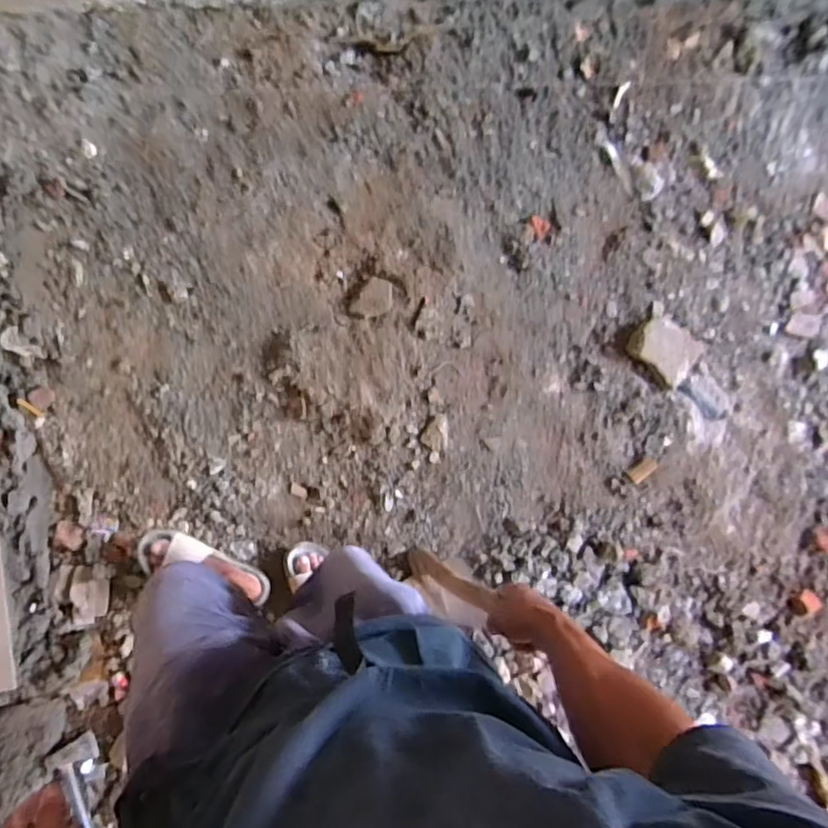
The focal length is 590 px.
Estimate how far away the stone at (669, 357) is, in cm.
138.0
